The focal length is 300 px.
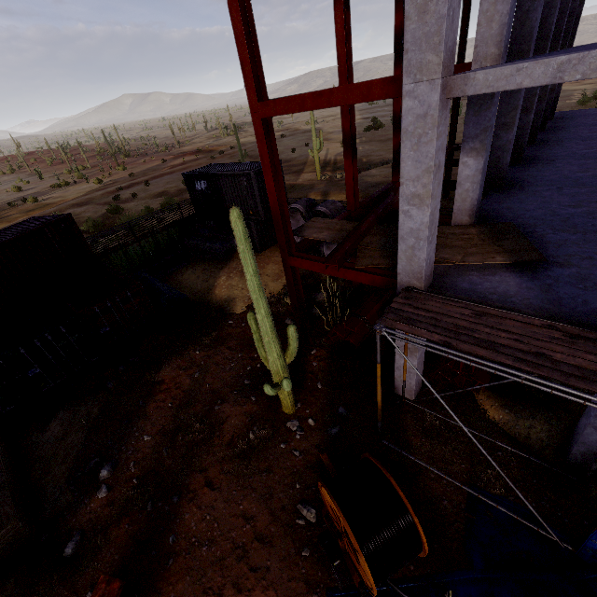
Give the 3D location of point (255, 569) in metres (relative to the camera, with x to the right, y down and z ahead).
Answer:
(-0.90, 5.65, 6.22)

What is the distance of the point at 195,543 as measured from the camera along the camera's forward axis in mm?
6750

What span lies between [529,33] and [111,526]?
59.0ft

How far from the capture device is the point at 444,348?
16.6 feet

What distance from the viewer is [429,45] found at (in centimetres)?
445

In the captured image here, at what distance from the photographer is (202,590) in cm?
607

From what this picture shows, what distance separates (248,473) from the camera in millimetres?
7801

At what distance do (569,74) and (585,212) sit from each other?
272 inches

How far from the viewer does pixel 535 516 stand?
617cm

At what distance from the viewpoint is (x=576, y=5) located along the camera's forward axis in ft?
50.5

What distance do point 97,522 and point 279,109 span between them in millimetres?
10954

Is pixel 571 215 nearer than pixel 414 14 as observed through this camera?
No

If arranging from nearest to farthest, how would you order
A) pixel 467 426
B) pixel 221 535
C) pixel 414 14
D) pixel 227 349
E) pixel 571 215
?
pixel 414 14, pixel 221 535, pixel 467 426, pixel 571 215, pixel 227 349

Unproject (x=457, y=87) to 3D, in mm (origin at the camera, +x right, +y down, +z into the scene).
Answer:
(2523, -3351, 4734)

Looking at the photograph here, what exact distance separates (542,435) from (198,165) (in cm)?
8026

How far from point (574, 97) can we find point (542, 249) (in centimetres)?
9590

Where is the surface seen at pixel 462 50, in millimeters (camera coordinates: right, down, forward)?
(8844, -13379, 16125)

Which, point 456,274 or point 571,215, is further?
point 571,215

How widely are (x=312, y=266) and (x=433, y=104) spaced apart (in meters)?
4.84

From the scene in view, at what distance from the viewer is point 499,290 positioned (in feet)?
21.2

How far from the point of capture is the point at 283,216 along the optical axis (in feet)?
28.9

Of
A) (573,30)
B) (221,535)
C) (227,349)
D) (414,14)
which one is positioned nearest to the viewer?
(414,14)
